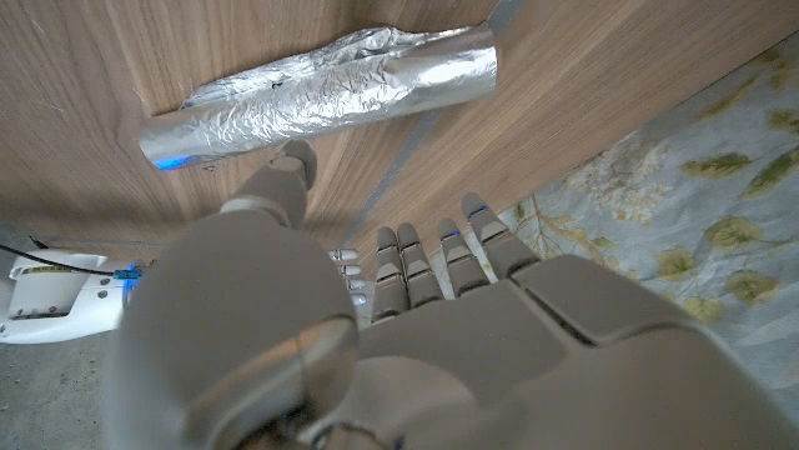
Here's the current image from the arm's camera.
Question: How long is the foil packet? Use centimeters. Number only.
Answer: 29.2

